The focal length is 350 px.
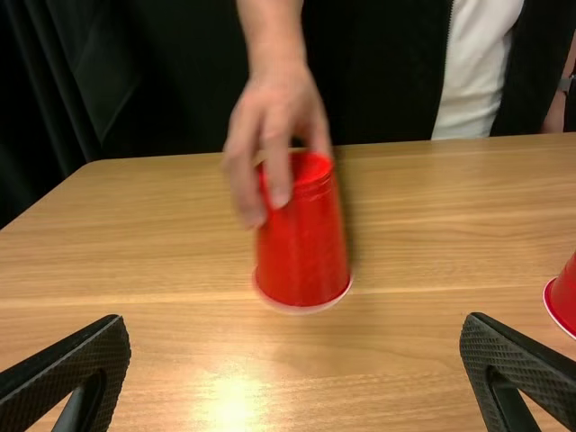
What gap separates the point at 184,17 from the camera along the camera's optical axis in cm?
57.7

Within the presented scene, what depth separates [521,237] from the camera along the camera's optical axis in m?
0.362

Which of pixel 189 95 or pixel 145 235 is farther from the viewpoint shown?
pixel 189 95

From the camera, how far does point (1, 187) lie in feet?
2.177

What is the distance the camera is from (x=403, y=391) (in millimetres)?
233

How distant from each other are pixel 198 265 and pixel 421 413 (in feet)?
0.778

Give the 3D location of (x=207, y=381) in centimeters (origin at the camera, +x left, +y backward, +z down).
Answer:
(6.0, -25.0, 11.9)

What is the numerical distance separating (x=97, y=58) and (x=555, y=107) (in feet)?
2.641

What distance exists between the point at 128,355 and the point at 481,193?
45.6 cm

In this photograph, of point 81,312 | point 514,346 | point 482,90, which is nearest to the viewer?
point 514,346

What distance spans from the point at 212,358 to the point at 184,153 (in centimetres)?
52.4

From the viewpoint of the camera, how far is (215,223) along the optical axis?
0.427 meters

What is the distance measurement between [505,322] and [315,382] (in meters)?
0.158

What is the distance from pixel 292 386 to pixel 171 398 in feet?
0.275

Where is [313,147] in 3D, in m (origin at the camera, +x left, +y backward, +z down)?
(-0.020, -0.305, -0.058)

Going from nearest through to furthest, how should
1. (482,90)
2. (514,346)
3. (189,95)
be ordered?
(514,346)
(482,90)
(189,95)

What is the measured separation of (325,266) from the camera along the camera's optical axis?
28.7 centimetres

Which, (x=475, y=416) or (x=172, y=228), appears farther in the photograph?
(x=172, y=228)

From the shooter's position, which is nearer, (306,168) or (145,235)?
(306,168)

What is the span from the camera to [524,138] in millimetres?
582

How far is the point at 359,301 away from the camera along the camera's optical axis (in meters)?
0.305

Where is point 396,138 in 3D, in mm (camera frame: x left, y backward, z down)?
(-192, -639, -139)

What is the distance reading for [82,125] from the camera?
0.680m
